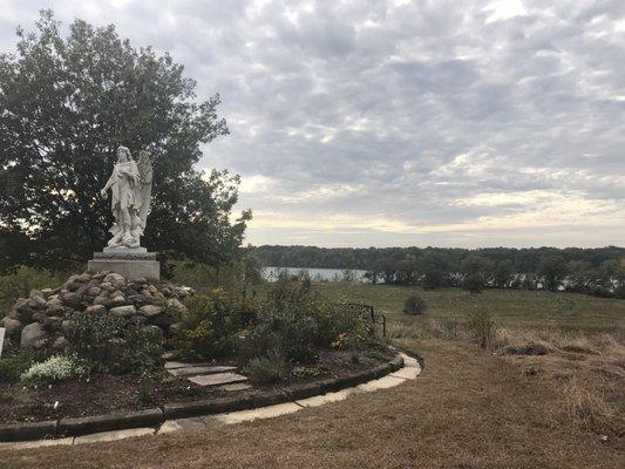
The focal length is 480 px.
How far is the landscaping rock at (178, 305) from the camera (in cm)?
833.6
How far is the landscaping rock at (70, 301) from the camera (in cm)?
797.7
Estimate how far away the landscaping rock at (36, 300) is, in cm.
798.2
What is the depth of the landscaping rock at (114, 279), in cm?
876.6
